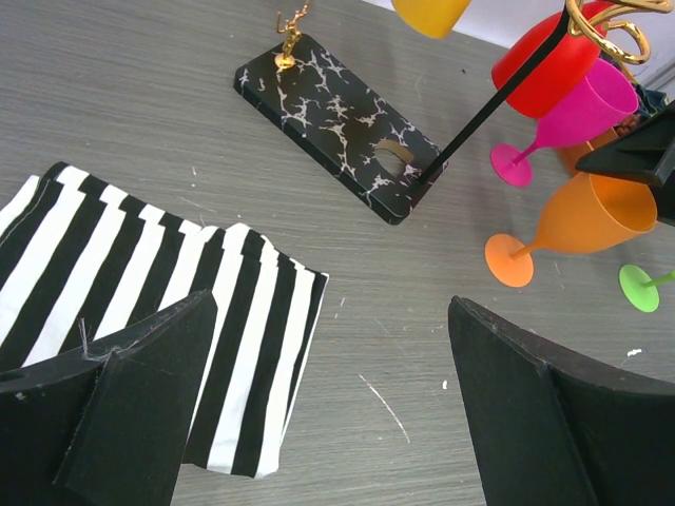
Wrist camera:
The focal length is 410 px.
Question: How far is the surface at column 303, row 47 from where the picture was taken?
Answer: 52.7 centimetres

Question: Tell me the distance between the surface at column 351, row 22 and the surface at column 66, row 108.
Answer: 41.1 centimetres

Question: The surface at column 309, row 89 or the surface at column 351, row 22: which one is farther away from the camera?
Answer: the surface at column 351, row 22

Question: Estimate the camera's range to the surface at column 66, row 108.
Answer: 40.4 centimetres

